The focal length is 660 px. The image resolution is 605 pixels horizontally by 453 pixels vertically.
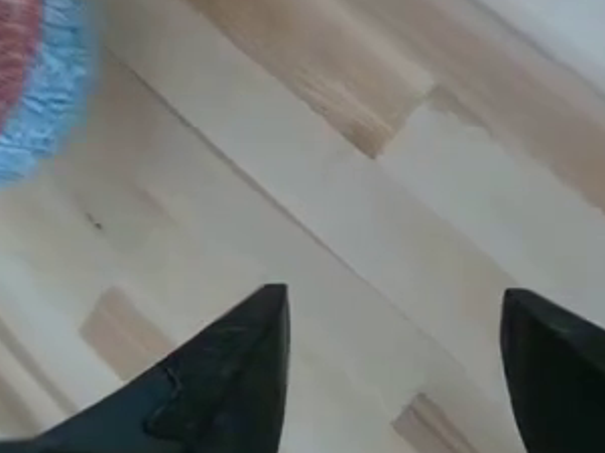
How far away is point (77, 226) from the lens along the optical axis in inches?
14.10

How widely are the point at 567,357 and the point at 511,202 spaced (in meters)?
0.198

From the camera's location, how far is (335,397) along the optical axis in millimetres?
309

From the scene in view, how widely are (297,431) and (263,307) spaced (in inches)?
9.36

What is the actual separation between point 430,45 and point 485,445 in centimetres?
17.4

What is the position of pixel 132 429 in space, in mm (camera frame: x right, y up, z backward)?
(-16, -19, -63)

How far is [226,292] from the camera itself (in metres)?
0.326

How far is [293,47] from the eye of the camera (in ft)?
0.978

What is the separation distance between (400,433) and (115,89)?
0.721 ft

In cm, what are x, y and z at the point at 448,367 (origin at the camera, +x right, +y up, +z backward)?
(6.4, -6.2, -28.5)

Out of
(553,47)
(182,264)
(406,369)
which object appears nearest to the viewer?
(553,47)

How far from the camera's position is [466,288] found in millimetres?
279

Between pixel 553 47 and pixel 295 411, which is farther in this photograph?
pixel 295 411

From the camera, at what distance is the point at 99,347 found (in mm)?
361

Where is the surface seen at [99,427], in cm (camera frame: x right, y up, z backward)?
(-1.9, -1.9, -6.4)

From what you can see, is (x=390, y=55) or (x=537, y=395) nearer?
(x=537, y=395)

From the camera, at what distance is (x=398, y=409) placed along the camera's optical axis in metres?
0.297

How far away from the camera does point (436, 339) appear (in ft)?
0.940

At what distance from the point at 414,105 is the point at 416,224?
0.169ft

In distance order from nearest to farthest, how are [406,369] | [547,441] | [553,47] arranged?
[547,441] → [553,47] → [406,369]

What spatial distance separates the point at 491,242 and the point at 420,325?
0.048m

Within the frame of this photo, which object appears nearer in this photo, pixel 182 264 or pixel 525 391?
pixel 525 391

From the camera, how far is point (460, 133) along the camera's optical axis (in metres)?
0.272
